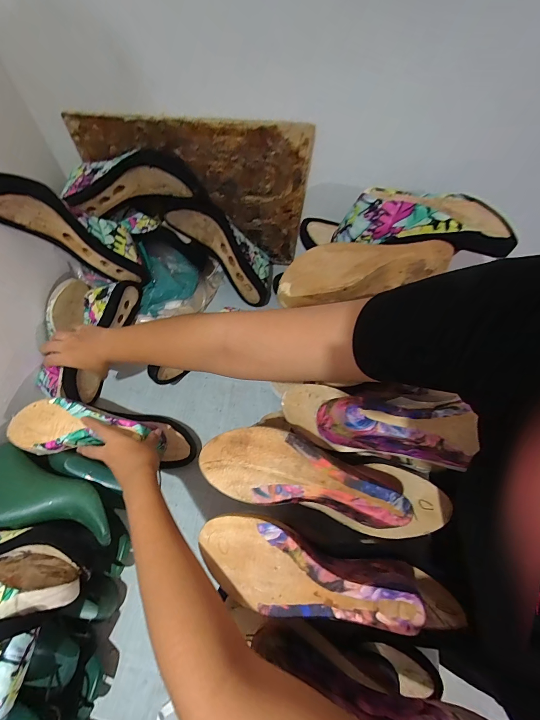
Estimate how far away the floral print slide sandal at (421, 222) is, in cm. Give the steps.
Edge pixels: (301, 223), (515, 233)
Real size ≈ 31.1 cm
Apparent size = √((515 − 301)² + (233 − 223)²) = 214 px
Focal length ≈ 320 px
Depth = focal length × real size ÷ apparent size = 320 × 31.1 ÷ 214 = 46.5 cm
